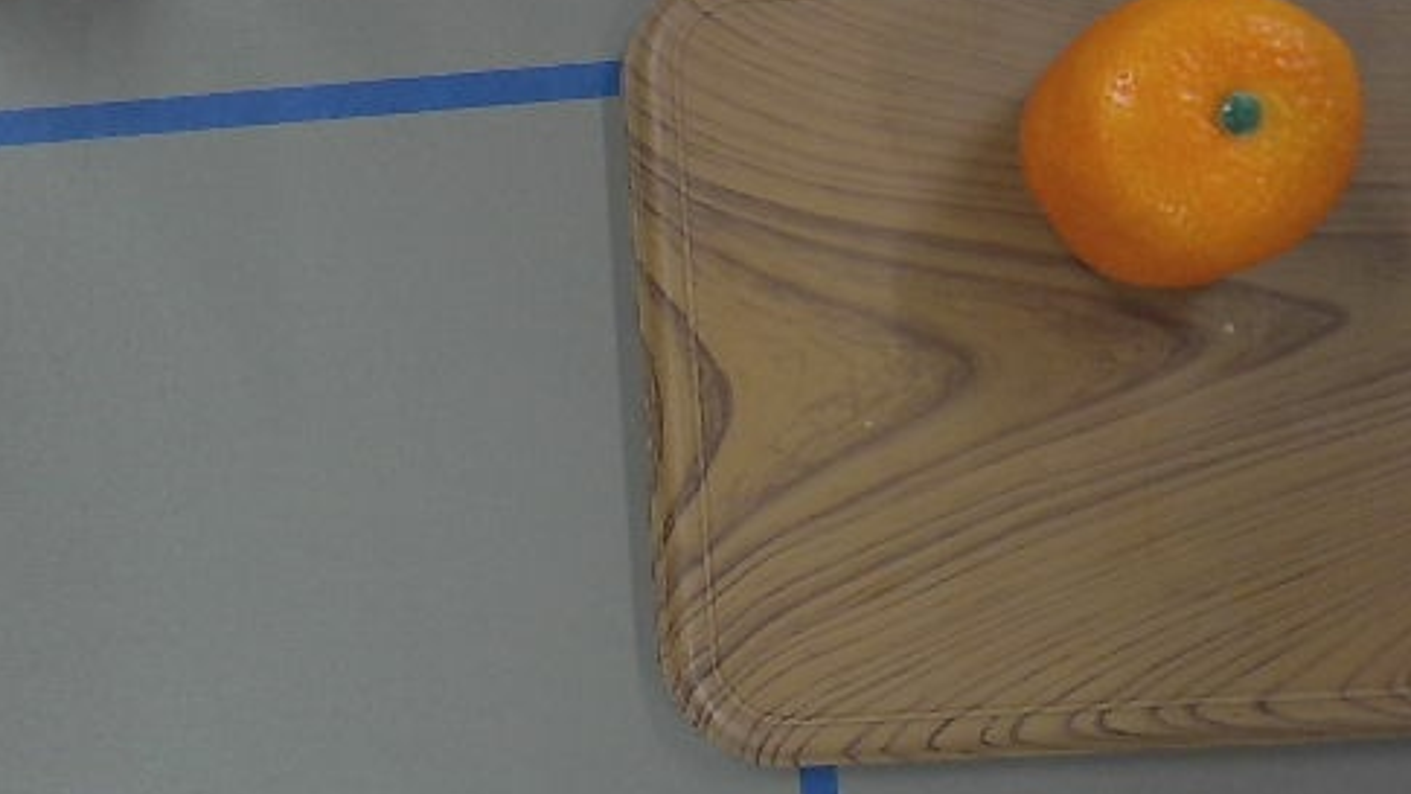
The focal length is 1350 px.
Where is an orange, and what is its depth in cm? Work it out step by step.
Position in the image: (1191, 126)
Edges: (1130, 1), (1262, 263)
Apparent size = sqrt((1262 - 1130)^2 + (263 - 1)^2) = 293 px
Real size ≈ 6.8 cm
Distance from the camera = focal length * real size / apparent size = 1350 * 6.8 / 293 = 31.3 cm
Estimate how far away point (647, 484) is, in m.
0.367
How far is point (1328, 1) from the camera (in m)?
0.353
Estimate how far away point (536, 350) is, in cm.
37.2
